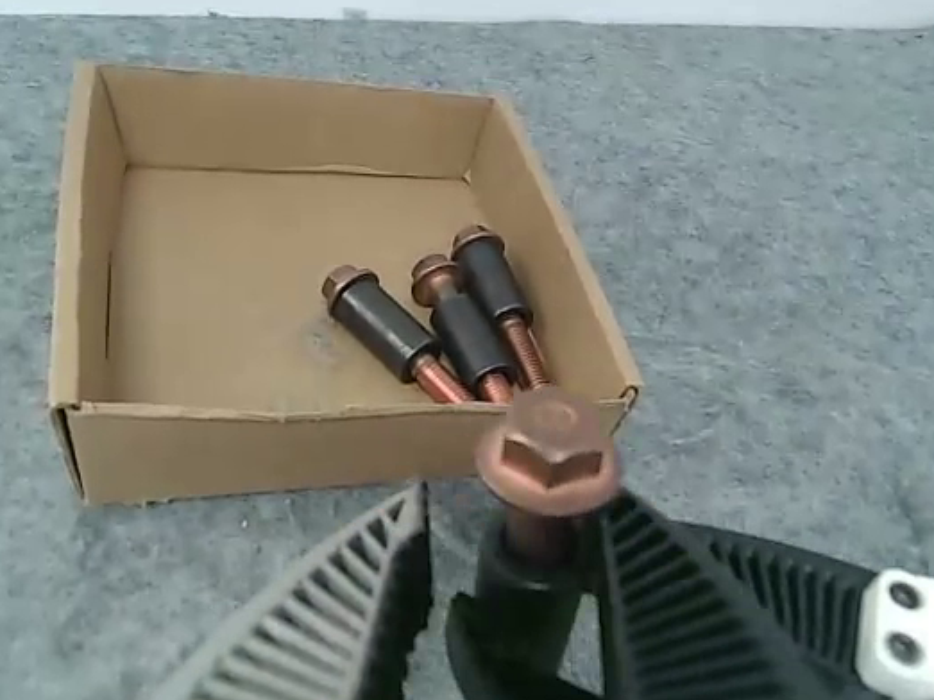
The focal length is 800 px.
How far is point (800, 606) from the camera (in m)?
0.125
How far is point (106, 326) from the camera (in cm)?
24.0
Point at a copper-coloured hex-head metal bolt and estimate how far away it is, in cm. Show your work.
Pixel: (546, 460)
Edge pixels: (507, 523), (593, 406)
Size in pixels = √((593 - 507)² + (523 - 406)²) = 145 px
Actual size ≈ 2.1 cm
Depth = focal length × actual size / size in pixels = 800 × 2.1 / 145 = 11.6 cm
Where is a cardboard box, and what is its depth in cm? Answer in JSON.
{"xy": [215, 192], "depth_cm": 30.1}
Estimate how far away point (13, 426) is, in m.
0.220
